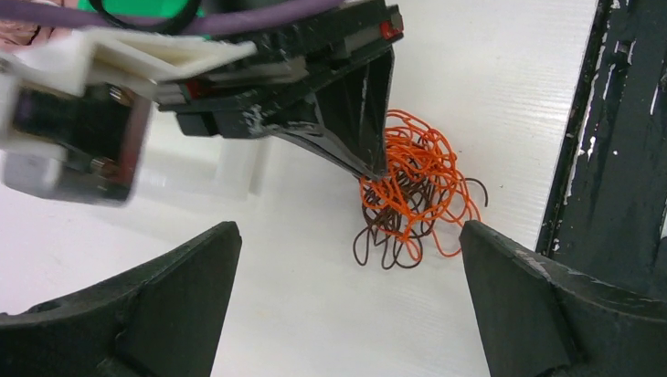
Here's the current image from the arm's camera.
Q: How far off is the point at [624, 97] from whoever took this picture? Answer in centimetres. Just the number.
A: 26
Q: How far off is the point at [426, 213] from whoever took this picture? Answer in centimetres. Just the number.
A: 30
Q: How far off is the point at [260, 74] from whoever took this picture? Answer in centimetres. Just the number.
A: 14
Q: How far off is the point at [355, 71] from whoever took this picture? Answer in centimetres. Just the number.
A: 19
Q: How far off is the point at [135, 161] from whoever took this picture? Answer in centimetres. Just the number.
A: 12
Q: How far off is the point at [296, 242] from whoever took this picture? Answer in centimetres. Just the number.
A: 35
